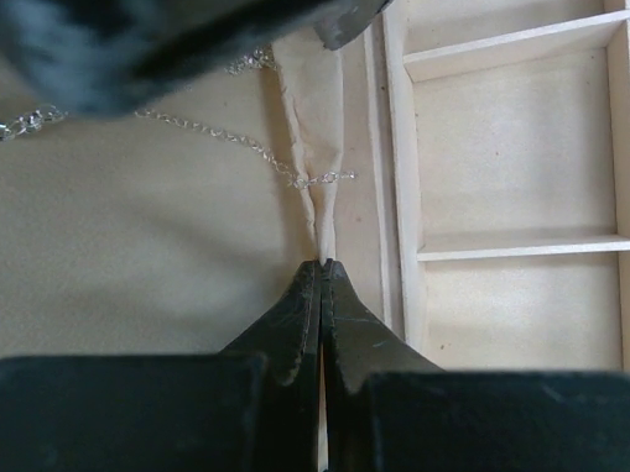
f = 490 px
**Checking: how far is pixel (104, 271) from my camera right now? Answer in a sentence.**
Measured from the camera, pixel (104, 271) is 0.122 m away.

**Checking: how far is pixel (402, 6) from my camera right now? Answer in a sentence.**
Measured from the camera, pixel (402, 6) is 0.212 m away.

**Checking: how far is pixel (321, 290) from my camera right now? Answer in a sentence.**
Measured from the camera, pixel (321, 290) is 0.116 m away.

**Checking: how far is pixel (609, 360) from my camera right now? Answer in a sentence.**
Measured from the camera, pixel (609, 360) is 0.203 m away.

